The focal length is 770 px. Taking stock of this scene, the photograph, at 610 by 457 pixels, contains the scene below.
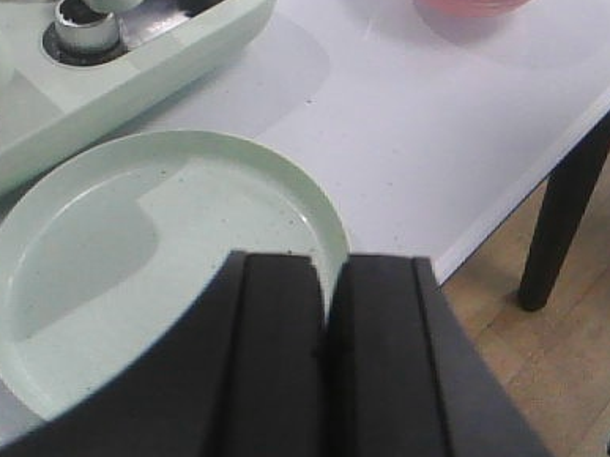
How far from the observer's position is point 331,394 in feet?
0.305

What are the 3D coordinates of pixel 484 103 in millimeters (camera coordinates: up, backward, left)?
(84, -510, -121)

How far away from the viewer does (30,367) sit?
383 millimetres

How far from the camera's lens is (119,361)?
1.275 ft

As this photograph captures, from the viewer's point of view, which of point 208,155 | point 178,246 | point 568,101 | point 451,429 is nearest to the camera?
point 451,429

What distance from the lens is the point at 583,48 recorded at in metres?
0.548

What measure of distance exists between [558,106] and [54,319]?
1.119 ft

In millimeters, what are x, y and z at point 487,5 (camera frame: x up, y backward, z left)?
(153, -516, -126)

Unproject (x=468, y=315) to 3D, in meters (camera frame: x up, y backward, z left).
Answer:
(-0.144, -1.304, -0.272)

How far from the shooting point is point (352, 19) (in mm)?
554

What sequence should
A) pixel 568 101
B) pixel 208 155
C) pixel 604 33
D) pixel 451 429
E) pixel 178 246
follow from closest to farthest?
pixel 451 429, pixel 178 246, pixel 208 155, pixel 568 101, pixel 604 33

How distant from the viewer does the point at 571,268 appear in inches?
54.04

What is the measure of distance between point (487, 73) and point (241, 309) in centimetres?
46.3

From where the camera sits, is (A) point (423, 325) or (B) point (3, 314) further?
(B) point (3, 314)

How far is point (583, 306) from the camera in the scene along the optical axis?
133.0 cm

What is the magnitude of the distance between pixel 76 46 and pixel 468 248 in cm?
24.8

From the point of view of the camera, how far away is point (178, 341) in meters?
0.091

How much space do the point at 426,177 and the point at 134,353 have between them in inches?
7.82

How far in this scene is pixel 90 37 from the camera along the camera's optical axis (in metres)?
0.424

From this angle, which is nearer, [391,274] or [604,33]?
[391,274]

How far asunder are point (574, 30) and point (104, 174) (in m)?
0.355

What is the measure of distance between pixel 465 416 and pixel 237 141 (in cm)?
38.2

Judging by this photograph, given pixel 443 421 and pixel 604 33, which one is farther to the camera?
pixel 604 33
